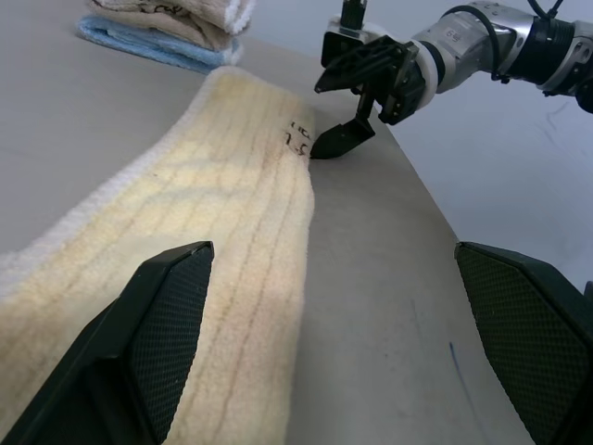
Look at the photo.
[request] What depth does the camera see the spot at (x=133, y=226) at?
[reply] About 17.4 cm.
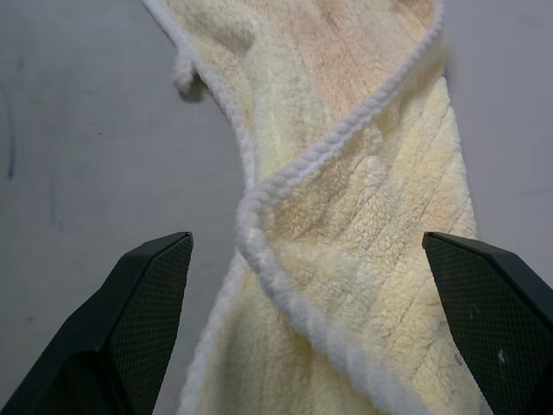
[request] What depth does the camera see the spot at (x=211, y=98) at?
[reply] About 18.1 cm.
